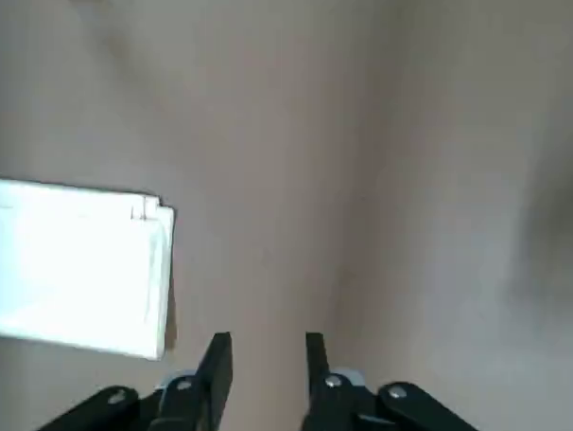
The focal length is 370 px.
Find the depth of the tablecloth at (76, 266). Answer in centimeters. Just the number.
58.5
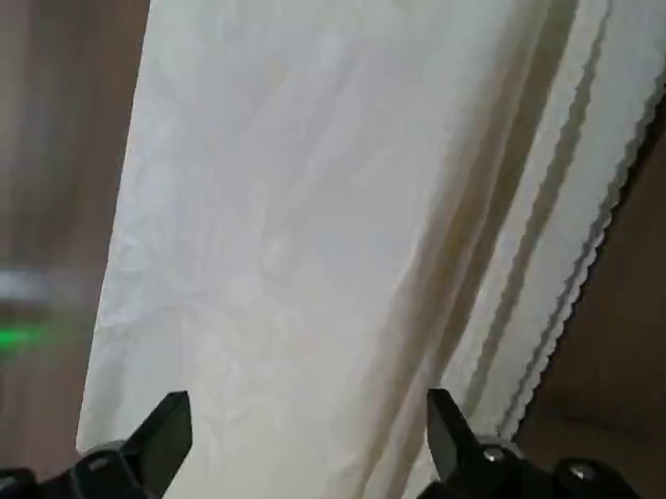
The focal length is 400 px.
Find the depth of the tablecloth at (313, 208). Answer in centimeters. Just the number.
22.4
